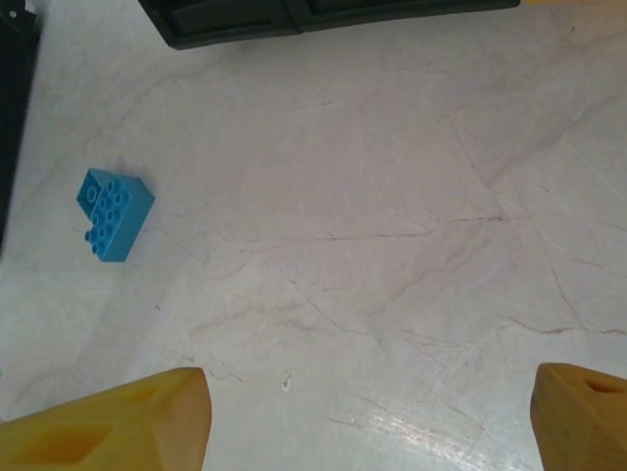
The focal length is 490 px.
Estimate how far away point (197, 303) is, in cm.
34.0
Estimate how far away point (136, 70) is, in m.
0.41
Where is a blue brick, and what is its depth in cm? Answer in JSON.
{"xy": [125, 201], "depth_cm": 36.7}
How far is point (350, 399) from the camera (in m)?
0.26
